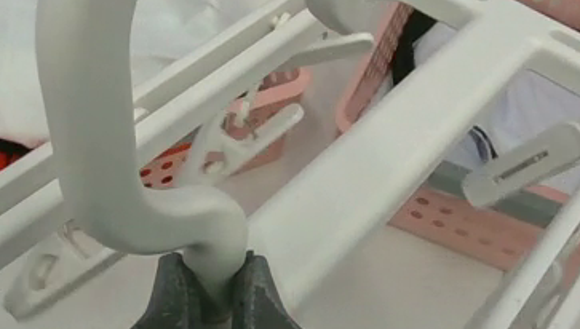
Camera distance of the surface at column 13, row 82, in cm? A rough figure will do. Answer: 42cm
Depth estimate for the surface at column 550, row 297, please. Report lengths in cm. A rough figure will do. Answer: 20cm
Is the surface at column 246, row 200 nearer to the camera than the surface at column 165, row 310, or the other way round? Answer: The surface at column 165, row 310
